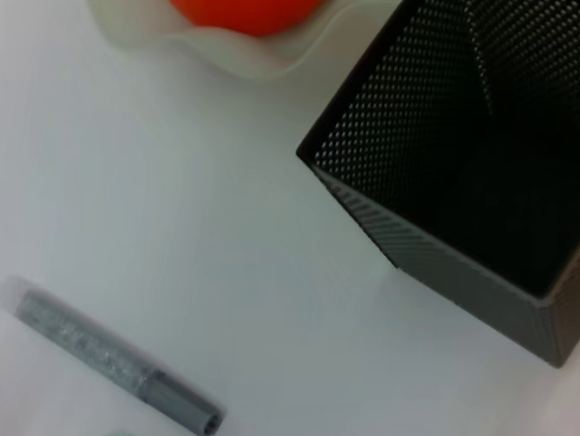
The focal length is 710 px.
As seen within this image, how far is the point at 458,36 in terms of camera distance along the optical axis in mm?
220

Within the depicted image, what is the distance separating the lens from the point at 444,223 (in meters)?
0.279

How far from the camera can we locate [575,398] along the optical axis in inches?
9.63

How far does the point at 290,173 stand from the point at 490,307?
0.119 meters

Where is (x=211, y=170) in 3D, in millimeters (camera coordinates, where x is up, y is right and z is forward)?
(22, -36, 330)

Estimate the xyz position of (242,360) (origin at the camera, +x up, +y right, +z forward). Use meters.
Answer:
(-0.058, -0.019, 0.292)

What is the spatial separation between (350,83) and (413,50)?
0.028m

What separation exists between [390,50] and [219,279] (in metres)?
0.146

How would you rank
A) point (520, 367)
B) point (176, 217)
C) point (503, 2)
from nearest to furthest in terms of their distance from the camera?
point (503, 2) → point (520, 367) → point (176, 217)

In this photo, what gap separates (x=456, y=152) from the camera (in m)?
0.269

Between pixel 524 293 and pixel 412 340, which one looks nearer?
pixel 524 293

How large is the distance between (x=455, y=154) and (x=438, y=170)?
0.012m

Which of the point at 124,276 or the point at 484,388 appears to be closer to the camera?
the point at 484,388

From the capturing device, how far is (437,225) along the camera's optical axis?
0.918ft

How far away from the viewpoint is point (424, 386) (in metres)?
0.263

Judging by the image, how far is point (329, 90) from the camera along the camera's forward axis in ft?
1.052

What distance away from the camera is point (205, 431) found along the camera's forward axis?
281mm

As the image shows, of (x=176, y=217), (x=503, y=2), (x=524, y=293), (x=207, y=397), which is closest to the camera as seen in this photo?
(x=524, y=293)

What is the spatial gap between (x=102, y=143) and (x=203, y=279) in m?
0.096

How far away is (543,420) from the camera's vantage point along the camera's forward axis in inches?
9.68

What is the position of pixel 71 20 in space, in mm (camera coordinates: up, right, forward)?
(108, -120, 396)

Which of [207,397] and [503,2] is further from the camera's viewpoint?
[207,397]

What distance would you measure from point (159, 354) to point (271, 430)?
61 millimetres
